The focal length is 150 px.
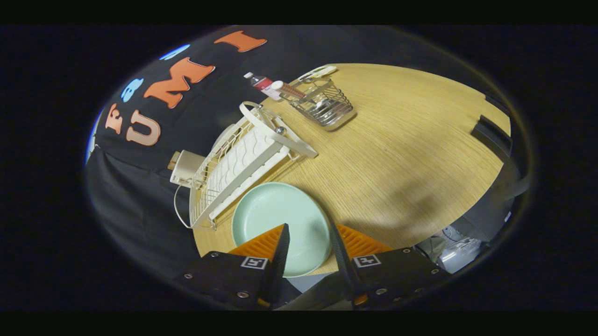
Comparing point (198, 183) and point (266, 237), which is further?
point (198, 183)

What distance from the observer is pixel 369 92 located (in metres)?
0.272

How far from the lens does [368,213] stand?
0.549ft

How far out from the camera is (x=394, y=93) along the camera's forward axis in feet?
0.749

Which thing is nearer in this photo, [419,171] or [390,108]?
[419,171]

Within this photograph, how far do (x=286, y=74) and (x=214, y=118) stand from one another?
44.1 centimetres

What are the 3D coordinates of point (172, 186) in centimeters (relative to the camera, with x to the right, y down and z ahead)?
(-96.2, 10.4, 82.3)

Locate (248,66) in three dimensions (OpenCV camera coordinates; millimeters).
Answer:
(-242, -552, 479)

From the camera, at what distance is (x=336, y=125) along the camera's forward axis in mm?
255

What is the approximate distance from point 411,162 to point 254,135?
0.398 m

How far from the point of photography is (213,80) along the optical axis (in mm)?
477

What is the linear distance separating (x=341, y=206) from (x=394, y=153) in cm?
10.9

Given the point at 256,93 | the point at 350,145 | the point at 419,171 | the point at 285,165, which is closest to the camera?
the point at 419,171

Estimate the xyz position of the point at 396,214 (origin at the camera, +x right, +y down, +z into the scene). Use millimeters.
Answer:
(107, 54, 146)

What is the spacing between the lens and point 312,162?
0.258 metres

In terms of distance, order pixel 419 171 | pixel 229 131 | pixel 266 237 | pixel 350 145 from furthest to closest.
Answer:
1. pixel 229 131
2. pixel 350 145
3. pixel 419 171
4. pixel 266 237

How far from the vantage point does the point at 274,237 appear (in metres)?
0.115

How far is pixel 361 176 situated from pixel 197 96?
795 mm

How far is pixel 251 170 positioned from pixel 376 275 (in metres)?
0.228

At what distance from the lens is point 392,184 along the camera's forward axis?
16.4 cm

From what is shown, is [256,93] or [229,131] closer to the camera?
[229,131]

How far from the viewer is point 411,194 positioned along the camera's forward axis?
14.4 cm

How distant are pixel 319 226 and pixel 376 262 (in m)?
0.137
